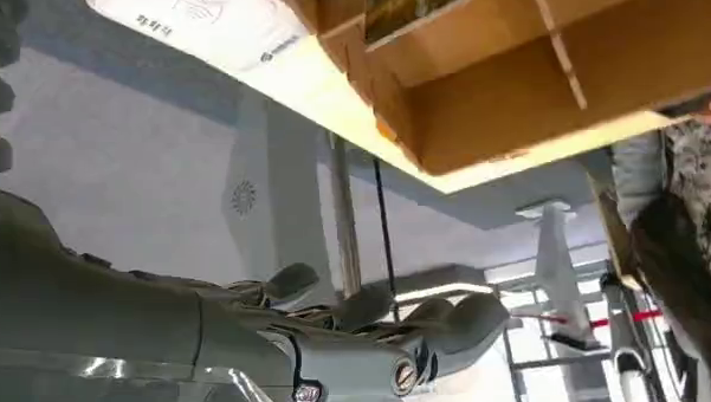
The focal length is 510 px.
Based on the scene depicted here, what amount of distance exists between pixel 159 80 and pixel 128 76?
0.321 ft

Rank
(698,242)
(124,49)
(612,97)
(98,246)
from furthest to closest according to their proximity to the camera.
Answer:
(98,246) > (124,49) > (698,242) > (612,97)

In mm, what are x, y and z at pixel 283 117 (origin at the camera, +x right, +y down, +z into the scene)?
(-203, -234, 1430)

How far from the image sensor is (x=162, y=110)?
1896 mm

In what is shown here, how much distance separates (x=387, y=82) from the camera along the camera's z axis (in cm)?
30.5

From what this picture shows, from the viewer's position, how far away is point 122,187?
244.2 centimetres

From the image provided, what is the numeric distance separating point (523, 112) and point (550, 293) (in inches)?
133.21

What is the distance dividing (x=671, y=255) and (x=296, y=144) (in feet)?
3.160

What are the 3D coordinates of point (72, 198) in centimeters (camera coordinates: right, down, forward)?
(-138.5, -1.5, 248.2)

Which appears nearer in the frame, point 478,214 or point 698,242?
point 698,242

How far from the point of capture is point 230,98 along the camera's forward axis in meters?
1.889

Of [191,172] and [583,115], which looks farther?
[191,172]

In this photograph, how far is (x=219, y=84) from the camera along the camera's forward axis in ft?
5.898

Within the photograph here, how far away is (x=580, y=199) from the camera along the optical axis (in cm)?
357.1

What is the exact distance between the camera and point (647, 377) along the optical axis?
1713 millimetres

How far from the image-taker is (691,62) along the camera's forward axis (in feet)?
0.792

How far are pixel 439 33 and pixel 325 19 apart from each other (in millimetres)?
77

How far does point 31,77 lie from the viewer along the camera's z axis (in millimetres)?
1637

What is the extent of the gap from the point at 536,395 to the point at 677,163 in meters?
4.844

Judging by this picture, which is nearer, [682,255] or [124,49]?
[682,255]

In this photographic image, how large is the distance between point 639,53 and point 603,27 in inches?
0.98

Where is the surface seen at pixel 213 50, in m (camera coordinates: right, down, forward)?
(-0.096, -0.102, 0.341)

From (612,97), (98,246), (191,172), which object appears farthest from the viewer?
(98,246)
